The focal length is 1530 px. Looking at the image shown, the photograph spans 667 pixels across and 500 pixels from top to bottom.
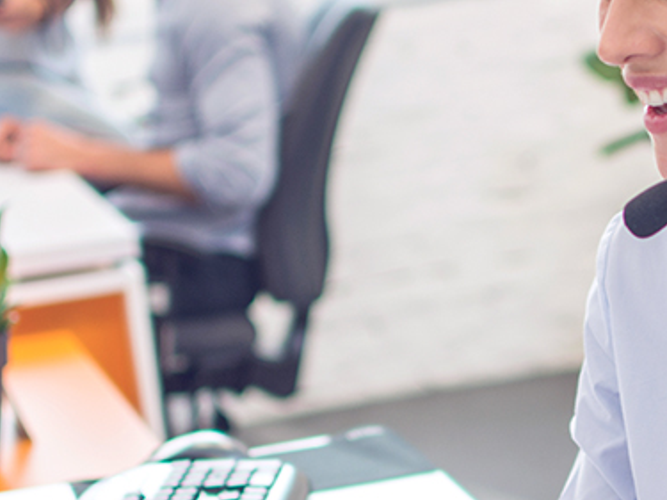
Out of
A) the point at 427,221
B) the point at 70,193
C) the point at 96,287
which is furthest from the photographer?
the point at 427,221

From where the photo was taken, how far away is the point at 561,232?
3.80 m

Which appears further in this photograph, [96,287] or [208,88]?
[208,88]

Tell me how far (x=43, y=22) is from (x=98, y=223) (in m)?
1.19

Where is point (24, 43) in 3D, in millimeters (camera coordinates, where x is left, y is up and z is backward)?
(651, 435, -3393)

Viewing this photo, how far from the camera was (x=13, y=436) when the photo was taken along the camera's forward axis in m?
1.77

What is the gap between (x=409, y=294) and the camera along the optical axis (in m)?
3.75

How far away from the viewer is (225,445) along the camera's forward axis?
1.37 metres

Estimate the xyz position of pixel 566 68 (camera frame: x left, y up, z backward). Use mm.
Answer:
(-570, 445, -3734)

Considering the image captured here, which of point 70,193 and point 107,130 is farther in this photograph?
point 107,130

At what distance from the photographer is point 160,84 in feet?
10.0

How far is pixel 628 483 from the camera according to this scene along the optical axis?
99cm

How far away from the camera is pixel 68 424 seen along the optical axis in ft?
5.86

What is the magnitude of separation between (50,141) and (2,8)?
510 mm

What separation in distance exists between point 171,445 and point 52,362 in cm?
74

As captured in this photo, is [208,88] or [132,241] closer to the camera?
[132,241]

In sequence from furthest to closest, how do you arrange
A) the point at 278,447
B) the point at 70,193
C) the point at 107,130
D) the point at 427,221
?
the point at 427,221
the point at 107,130
the point at 70,193
the point at 278,447

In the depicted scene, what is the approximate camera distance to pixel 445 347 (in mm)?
3797

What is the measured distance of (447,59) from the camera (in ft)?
12.0

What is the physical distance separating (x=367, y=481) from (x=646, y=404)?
0.42 meters

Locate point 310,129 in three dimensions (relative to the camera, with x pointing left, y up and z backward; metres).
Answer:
(0.04, 0.21, -2.69)

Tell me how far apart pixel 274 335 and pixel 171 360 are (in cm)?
99

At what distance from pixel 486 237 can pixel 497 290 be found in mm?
141
